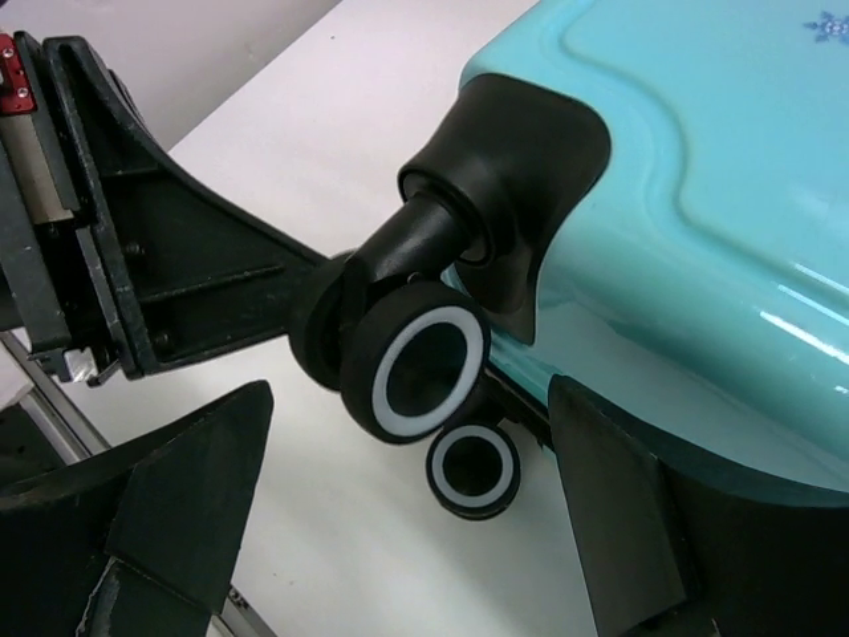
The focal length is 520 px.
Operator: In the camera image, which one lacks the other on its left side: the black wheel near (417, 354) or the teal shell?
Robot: the black wheel
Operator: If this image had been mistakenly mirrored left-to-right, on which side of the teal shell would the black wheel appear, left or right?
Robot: right
